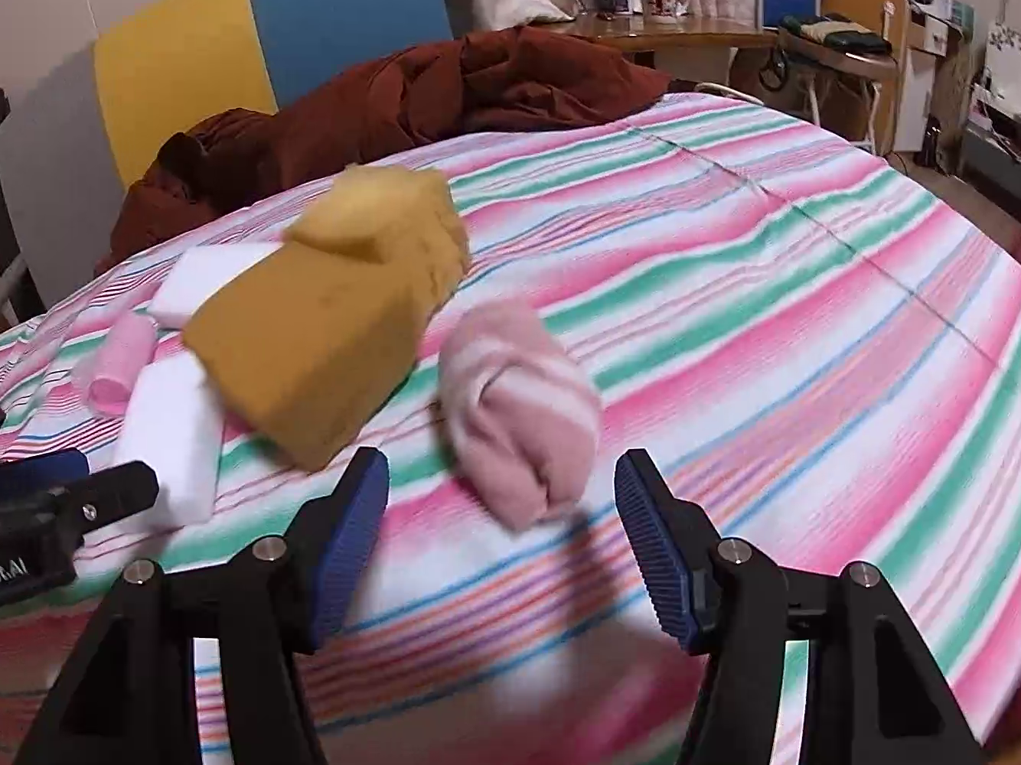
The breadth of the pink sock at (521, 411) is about 49 mm.
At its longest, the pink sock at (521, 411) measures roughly 73 mm.
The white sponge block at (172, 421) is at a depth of 178 mm.
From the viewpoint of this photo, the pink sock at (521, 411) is 142 mm away.
